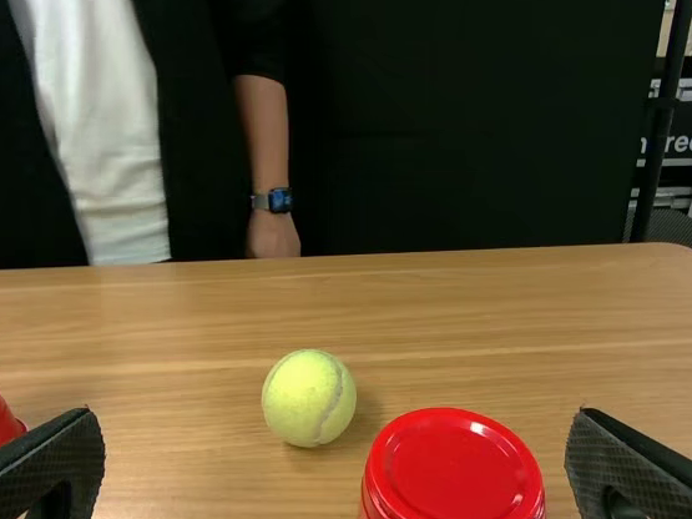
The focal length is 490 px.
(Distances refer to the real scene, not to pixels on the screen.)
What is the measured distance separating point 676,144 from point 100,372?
2.241 m

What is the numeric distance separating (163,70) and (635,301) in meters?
0.599

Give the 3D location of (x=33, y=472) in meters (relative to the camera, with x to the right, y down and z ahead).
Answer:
(-0.049, 0.033, 0.073)

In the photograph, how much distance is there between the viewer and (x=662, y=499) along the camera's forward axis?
0.068 m

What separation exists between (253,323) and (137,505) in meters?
0.219

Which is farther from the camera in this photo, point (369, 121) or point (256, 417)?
point (369, 121)

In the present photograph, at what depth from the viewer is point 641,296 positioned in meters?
0.519

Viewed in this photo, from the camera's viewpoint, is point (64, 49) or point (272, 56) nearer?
point (64, 49)

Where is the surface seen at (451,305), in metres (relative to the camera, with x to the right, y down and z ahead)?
(0.111, 0.048, 0.513)

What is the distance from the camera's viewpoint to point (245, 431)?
0.352m

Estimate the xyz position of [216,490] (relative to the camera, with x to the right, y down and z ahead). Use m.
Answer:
(-0.082, 0.147, 0.303)

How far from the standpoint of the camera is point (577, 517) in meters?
0.282

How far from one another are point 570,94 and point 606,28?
0.127 m

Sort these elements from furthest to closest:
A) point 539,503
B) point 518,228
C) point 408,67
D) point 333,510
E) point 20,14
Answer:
point 518,228, point 408,67, point 20,14, point 333,510, point 539,503

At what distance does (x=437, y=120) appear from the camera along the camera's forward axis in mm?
873

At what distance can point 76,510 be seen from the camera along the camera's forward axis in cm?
8.5

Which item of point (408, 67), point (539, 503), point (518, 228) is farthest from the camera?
point (518, 228)

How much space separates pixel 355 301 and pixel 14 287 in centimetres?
42.5

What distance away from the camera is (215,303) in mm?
531

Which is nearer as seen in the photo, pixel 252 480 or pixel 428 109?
pixel 252 480

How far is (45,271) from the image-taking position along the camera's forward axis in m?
0.624

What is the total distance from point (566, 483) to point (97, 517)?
0.289m

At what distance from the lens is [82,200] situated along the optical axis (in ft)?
2.100
